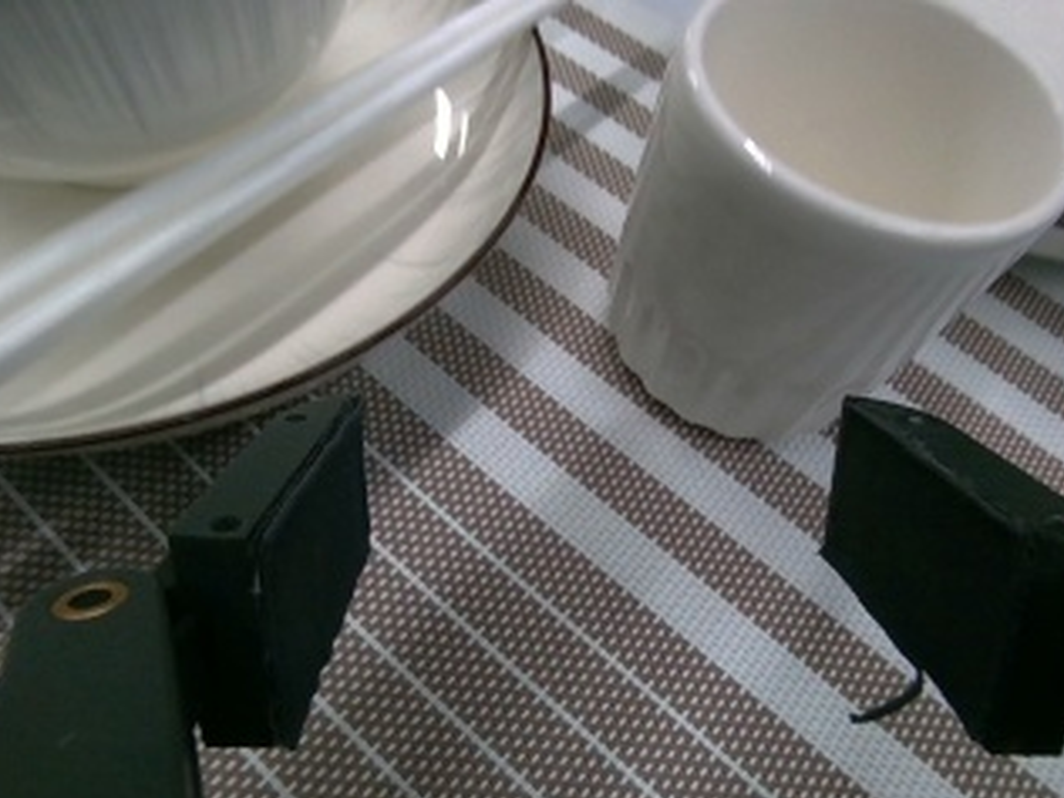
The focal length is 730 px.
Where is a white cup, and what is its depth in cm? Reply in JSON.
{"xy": [860, 170], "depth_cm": 14.8}
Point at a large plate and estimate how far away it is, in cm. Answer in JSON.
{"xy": [318, 277], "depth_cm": 15.8}
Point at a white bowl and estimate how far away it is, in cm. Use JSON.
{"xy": [82, 92], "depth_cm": 10.9}
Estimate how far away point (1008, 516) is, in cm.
6.9
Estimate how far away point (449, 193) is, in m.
0.171
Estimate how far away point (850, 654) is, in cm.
13.9
